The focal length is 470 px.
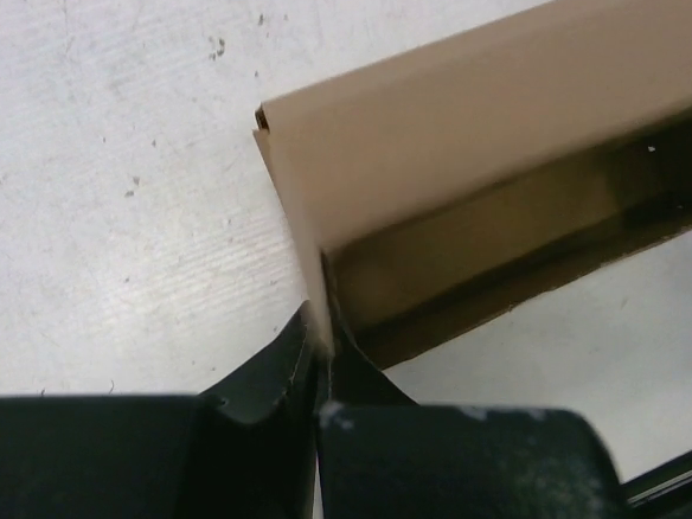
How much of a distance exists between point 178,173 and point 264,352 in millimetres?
144

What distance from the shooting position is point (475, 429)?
32 mm

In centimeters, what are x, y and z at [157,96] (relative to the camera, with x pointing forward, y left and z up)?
(22.0, 9.0, 7.8)

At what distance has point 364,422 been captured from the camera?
32 millimetres

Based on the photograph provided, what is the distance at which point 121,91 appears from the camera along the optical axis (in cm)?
21.9

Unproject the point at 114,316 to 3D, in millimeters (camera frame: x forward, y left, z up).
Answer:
(207, 105, -26)

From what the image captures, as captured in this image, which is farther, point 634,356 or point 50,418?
point 634,356

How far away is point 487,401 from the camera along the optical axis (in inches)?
8.42

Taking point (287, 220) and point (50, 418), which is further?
point (287, 220)

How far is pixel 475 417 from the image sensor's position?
0.107ft

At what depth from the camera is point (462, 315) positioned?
0.212 m

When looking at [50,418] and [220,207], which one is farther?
[220,207]

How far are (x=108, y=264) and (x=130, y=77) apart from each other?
3.56 inches

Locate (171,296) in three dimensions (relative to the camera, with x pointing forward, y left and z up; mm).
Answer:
(210, 79, -17)

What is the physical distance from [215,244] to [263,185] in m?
0.036

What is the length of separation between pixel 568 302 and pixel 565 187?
55 mm

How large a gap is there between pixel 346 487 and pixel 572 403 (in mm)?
221

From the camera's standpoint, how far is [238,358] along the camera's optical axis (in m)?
0.209

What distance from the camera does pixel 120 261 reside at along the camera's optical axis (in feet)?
0.689

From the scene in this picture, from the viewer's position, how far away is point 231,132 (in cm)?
22.1

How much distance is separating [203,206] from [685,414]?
0.246 m
